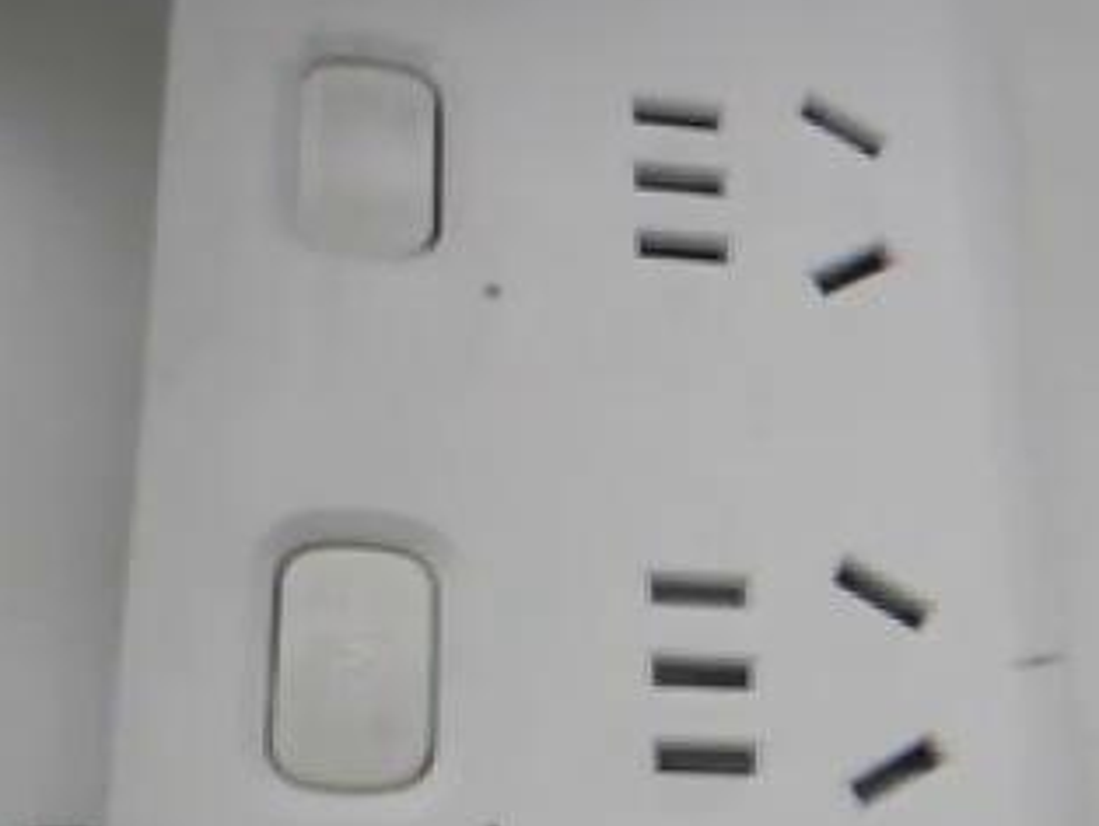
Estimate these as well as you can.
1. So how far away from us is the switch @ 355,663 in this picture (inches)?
Roughly 4.3 in from the viewpoint.
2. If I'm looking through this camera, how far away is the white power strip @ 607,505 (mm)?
That's 114 mm.
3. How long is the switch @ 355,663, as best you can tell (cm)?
My estimate is 1.6 cm.
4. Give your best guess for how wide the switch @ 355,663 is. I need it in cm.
That'd be about 1.0 cm.
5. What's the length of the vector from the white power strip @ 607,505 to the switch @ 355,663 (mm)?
About 20 mm apart.
